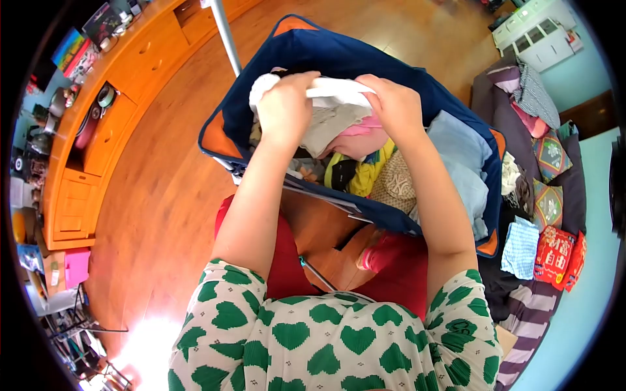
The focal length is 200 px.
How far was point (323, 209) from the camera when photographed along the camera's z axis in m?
0.932

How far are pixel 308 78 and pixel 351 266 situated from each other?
2.758ft

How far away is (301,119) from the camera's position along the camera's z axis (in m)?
0.296

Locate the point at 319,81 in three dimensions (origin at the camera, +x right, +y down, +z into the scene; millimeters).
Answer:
(1, -175, 303)

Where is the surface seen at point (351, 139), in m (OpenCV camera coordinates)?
(0.089, -0.128, 0.541)

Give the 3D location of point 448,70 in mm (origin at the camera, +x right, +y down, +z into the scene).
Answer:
(1130, -1013, 1262)

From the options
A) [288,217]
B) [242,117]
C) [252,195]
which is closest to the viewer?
[252,195]

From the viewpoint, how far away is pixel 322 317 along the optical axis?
0.764ft

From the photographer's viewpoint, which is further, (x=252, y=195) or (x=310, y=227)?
(x=310, y=227)

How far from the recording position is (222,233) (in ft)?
0.961

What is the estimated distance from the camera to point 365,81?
0.284 meters

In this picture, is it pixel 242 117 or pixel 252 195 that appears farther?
pixel 242 117

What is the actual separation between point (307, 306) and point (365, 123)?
497 mm

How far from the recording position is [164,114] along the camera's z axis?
842 mm

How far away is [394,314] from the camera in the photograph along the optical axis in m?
0.245

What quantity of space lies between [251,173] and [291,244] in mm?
218

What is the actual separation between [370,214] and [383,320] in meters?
0.233

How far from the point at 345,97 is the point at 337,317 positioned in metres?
0.366

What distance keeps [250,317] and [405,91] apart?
394 millimetres

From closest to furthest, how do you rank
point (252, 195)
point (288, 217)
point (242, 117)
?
point (252, 195) → point (242, 117) → point (288, 217)

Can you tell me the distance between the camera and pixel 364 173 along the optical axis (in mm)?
641

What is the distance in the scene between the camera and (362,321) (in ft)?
0.770
